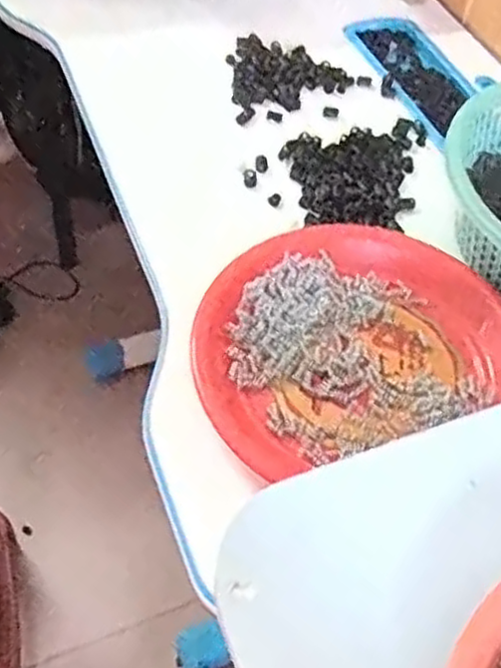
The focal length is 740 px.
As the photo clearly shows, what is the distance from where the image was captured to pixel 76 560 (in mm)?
1033

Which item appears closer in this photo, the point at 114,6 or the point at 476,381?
the point at 476,381

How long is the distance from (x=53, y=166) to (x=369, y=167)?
2.605 ft

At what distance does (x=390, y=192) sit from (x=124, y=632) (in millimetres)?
660

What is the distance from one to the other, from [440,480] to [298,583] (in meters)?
0.093

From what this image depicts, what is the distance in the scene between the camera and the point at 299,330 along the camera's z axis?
51.3cm

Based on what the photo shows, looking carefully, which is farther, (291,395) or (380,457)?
(291,395)

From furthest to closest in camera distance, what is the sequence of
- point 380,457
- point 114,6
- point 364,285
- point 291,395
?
1. point 114,6
2. point 364,285
3. point 291,395
4. point 380,457

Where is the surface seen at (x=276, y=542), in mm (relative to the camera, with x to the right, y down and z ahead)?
(13, 99, 360)

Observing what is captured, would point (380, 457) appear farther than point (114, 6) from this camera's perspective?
No

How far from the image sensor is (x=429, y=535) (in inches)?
14.57

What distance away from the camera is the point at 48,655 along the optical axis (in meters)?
0.965

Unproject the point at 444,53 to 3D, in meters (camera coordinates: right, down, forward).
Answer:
(0.215, -0.310, 0.795)

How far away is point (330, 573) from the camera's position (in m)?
0.355

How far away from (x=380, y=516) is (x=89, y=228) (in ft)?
3.385

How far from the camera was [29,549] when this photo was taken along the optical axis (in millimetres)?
1042

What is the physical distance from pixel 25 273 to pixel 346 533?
102.5 centimetres

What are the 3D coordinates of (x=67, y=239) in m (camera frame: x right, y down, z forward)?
(-0.318, -0.165, 1.303)

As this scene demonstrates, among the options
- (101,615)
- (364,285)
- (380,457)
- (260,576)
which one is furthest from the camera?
(101,615)

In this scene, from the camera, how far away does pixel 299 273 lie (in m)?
0.539

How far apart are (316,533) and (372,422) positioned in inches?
5.29

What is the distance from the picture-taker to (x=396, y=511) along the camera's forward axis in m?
0.375

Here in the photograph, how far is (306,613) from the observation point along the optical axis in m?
0.345
